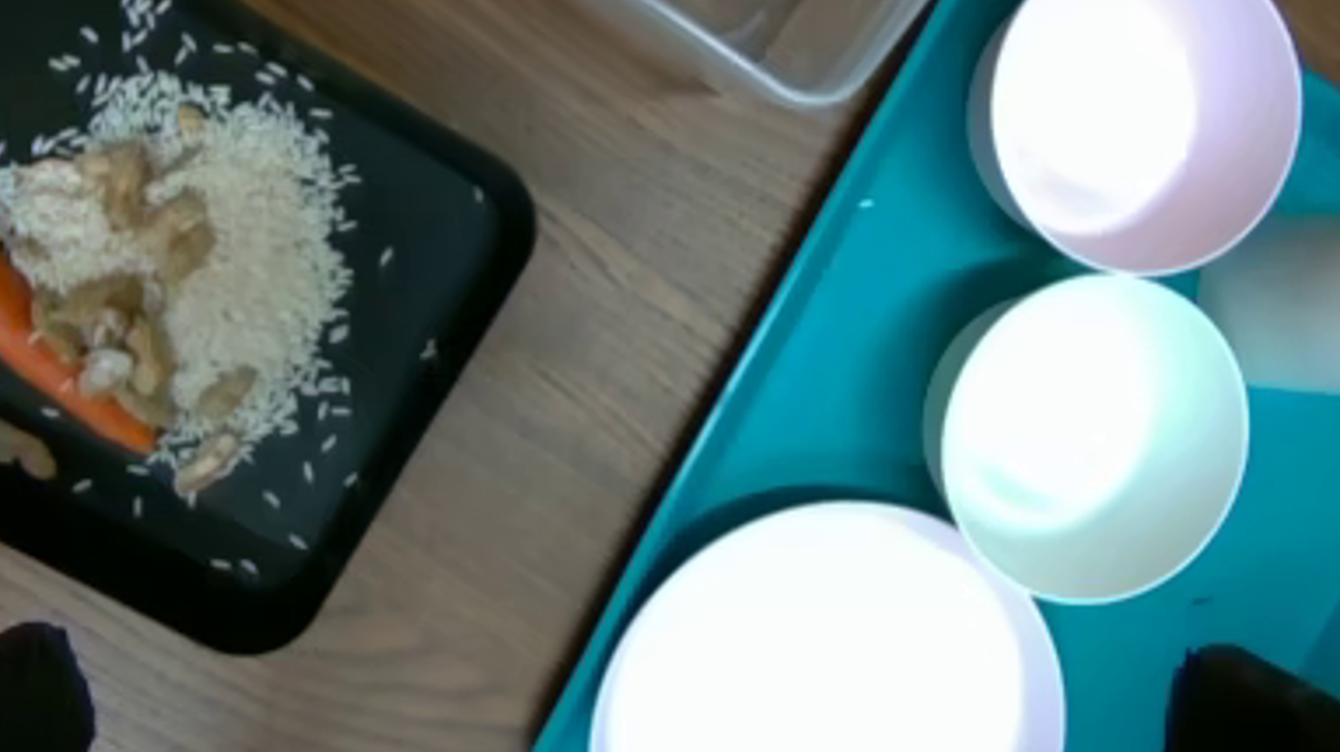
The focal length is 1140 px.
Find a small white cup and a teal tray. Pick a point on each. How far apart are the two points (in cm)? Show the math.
Small white cup: pixel (1089, 393), depth ≈ 43.8 cm
Teal tray: pixel (1299, 585), depth ≈ 47.8 cm
Offset across the image ≈ 13.7 cm
Depth offset = 47.8 - 43.8 = 4.0 cm
Distance = sqrt(offset across the image^2 + depth offset^2) = sqrt(13.7^2 + 4.0^2) = 14.3 cm
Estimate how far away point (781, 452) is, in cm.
43.7
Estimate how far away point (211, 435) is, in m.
0.40
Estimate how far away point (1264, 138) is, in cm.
40.9
